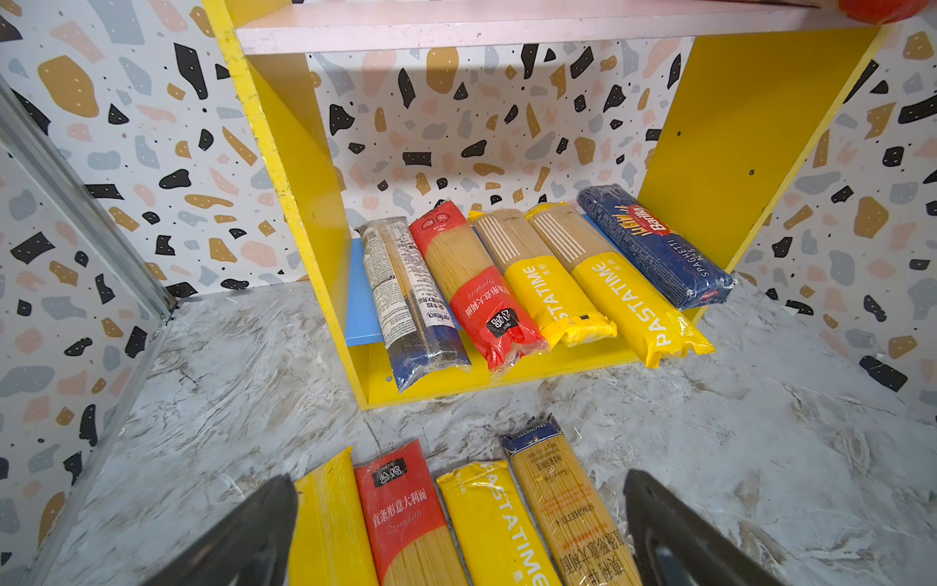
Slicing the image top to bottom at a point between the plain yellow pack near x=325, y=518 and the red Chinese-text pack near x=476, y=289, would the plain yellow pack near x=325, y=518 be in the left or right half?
left
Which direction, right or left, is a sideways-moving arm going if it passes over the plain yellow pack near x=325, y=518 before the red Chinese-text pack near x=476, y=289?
right
